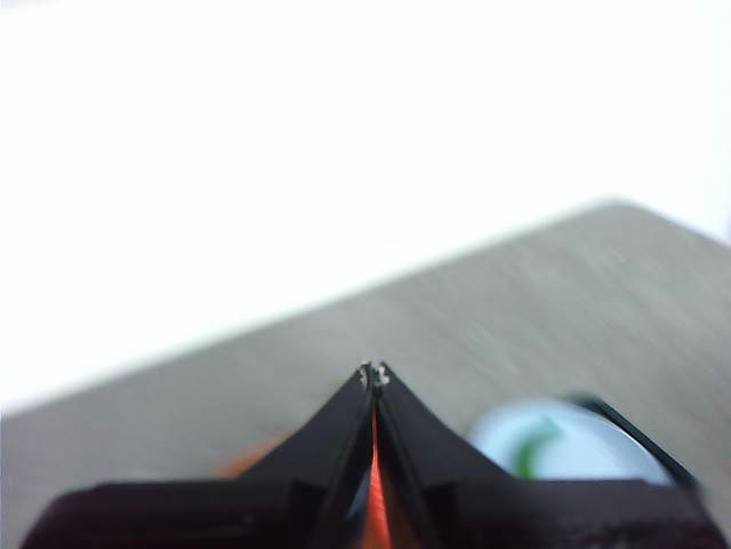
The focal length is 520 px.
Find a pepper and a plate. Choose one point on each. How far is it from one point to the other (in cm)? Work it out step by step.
Pepper: at (533, 446), depth ≈ 60.2 cm
Plate: at (570, 446), depth ≈ 60.1 cm
Gap across the image ≈ 4.2 cm
Depth gap = 60.2 - 60.1 = 0.1 cm
Distance = √(gap across the image² + depth gap²) = √(4.2² + 0.1²) = 4.2 cm
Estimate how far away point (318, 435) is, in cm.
9.2
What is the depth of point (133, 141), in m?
0.616
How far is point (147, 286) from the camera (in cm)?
69.0
